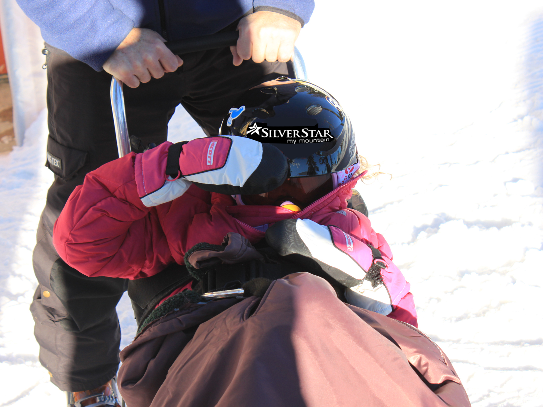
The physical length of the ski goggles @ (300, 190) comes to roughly 0.226m.
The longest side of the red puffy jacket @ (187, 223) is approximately 0.543m.
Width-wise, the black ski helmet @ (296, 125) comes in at 0.237m.
